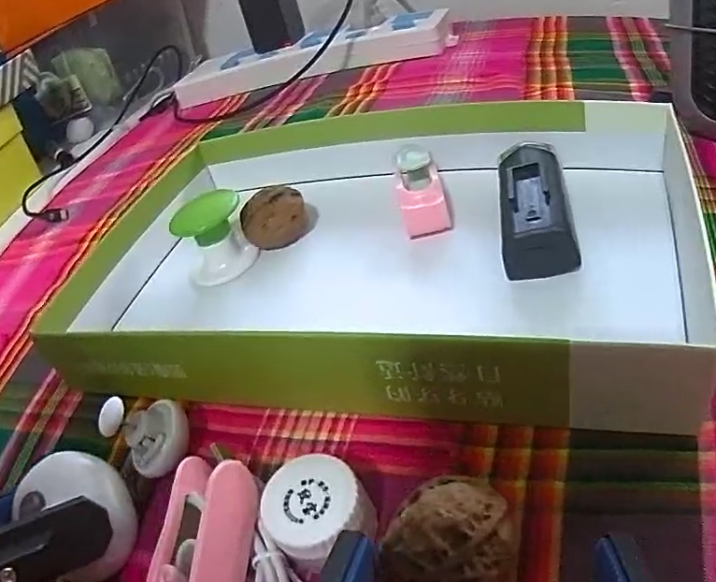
Point [43, 202] sits 18.1in from the camera.
Point [665, 293] sits 6.8in from the camera.
Point [356, 351] sits 5.9in from the camera.
Point [628, 141] sits 8.9in from the camera.
Point [216, 292] sits 9.7in from the camera.
Point [489, 418] sits 6.0in from the camera.
From the viewpoint of this photo, point [38, 368] is 10.1in away.
The segment joining point [628, 141] and point [43, 202] has a length of 18.2in.
